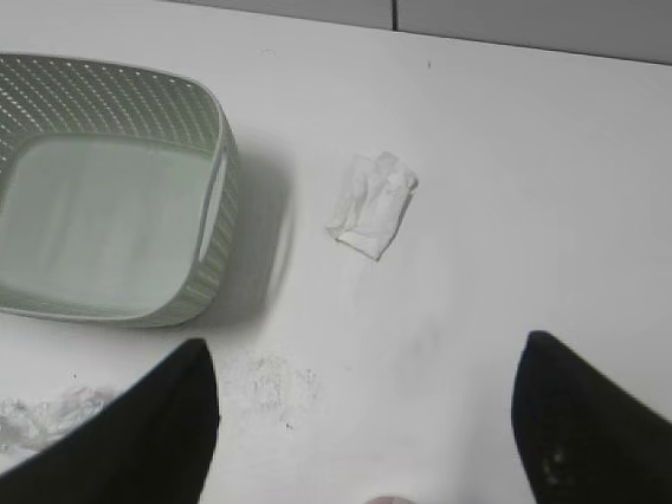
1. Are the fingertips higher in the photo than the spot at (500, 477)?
Yes.
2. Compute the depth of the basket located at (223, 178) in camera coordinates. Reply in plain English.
In camera coordinates, the basket located at (223, 178) has a depth of 32.8 centimetres.
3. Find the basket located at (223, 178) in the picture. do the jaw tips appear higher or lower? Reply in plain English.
The jaw tips are lower in the picture.
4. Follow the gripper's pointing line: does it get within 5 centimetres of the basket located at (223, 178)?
No.
